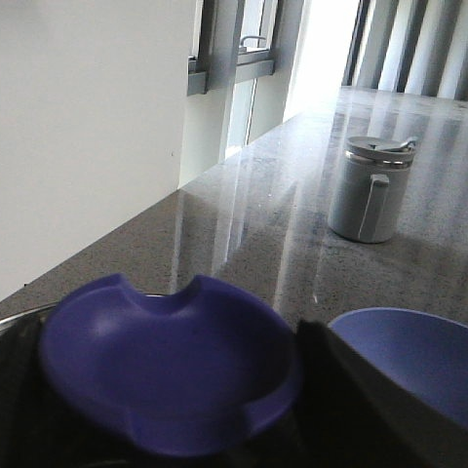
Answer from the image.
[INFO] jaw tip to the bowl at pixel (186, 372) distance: 1.6 cm
